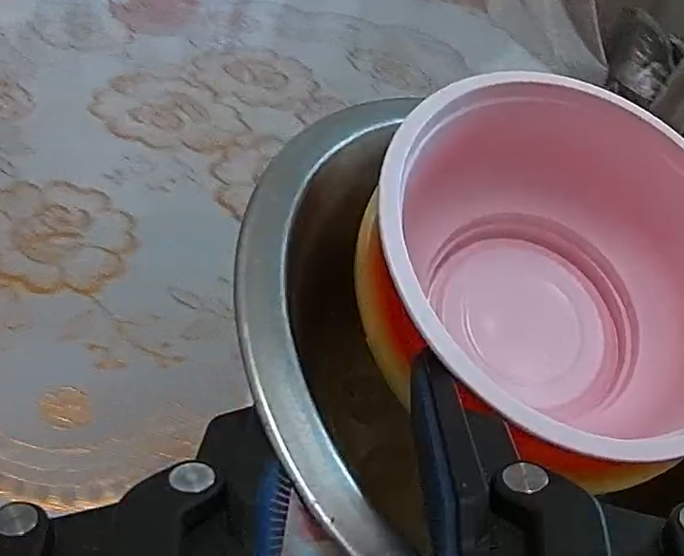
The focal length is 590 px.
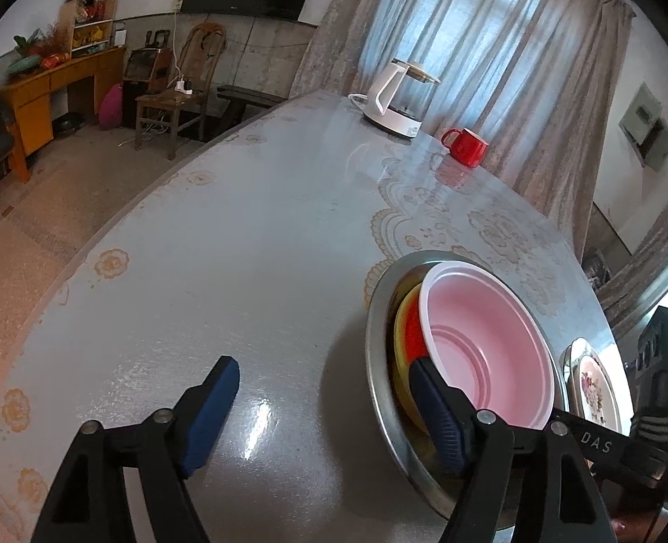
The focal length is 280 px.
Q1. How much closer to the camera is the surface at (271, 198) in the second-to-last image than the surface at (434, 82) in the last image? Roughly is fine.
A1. 34 cm

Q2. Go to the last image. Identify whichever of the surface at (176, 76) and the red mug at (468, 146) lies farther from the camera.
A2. The surface at (176, 76)

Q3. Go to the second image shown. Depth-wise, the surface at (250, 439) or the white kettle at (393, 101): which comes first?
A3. The surface at (250, 439)

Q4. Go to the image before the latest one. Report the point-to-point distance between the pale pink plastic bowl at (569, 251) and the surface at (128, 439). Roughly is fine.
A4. 18 cm

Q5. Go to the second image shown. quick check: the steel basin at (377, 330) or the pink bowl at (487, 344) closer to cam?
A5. The steel basin

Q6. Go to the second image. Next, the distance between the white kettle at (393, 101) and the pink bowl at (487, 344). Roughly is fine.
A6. 54 cm

